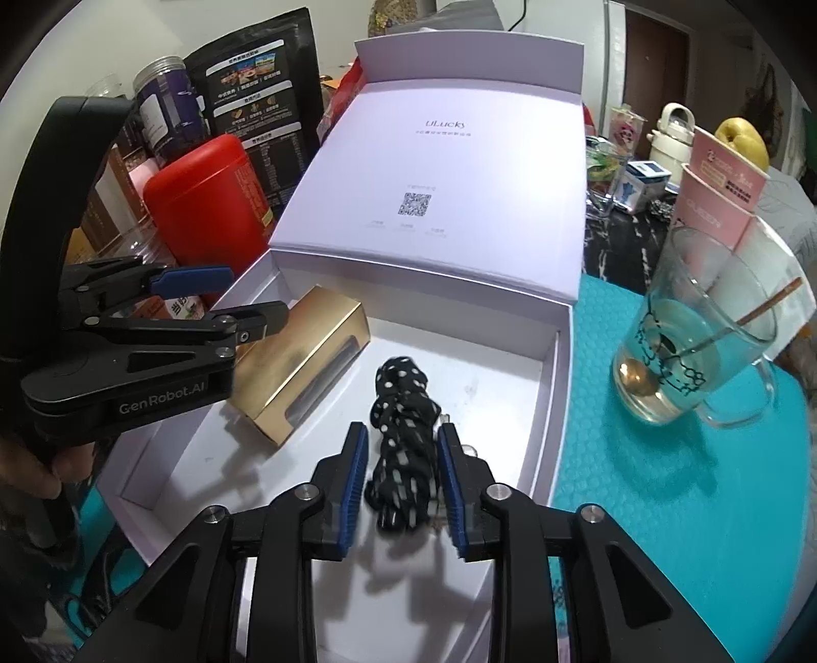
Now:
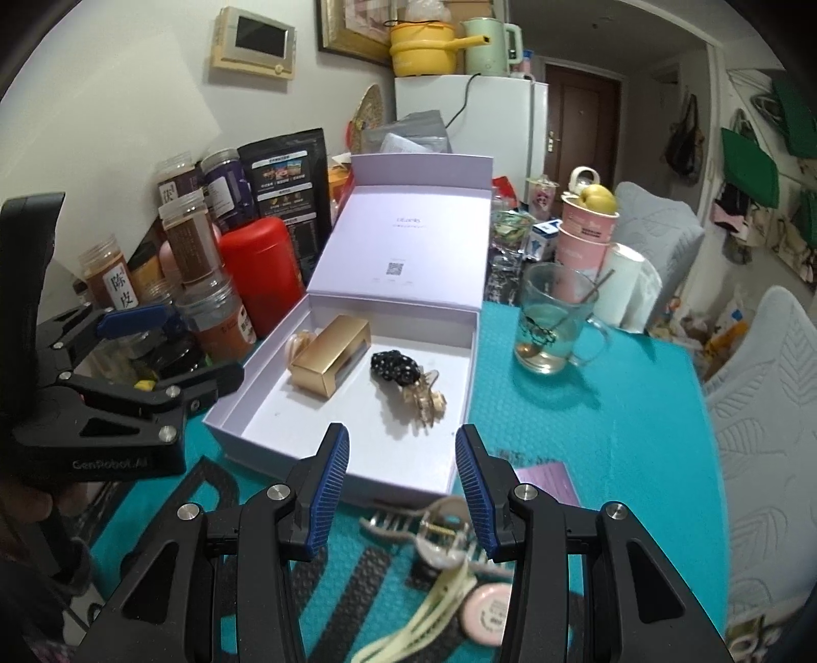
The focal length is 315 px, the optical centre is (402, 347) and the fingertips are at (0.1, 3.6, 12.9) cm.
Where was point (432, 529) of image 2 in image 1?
out of view
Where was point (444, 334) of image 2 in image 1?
[499, 332]
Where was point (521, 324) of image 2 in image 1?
[639, 328]
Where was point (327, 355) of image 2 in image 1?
[281, 365]
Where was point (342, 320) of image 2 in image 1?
[318, 297]
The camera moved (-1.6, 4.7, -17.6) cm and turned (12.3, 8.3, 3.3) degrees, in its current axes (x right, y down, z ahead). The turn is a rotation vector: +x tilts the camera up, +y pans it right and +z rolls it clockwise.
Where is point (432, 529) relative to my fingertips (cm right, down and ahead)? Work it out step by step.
Same point in image 1: out of view, so can't triangulate
Depth by eye ≈ 17.6 cm
Right of the camera ≈ 1.9 cm
Down from the camera ≈ 11.6 cm
Offset = (right, down, depth) - fingertips = (1.9, 11.6, 17.6) - (0.1, 3.6, 12.9) = (1.8, 8.0, 4.7) cm
Between the fingers? no
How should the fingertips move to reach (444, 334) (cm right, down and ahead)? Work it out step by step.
Same point in image 1: (499, 332)
Lens distortion: small
Without the rotation = (499, 332) rotated by (-12.3, -8.3, -3.3) degrees = (452, 395)
Shift in y = 395 - 334 = 61 px
Pixels from centre = 395 - 347 = 48 px
Depth = (focal length · move down - pixels from centre · move ahead) / shift = (315 · 4.7 - 48 · (-17.6)) / 61 = (1480.5 - (-844.8)) / 61 = 2325.3 / 61 = 38.1 cm
Right of the camera = (x - centre x) · depth / focal length = (444 - 402) · 38.1 / 315 = 5.1 cm
Down from the camera = (y - centre y) · depth / focal length = (334 - 347) · 38.1 / 315 = -1.6 cm
Offset = (right, down, depth) - fingertips = (5.1, -1.6, 38.1) - (0.1, 3.6, 12.9) = (5.0, -5.2, 25.2) cm
Between the fingers? no
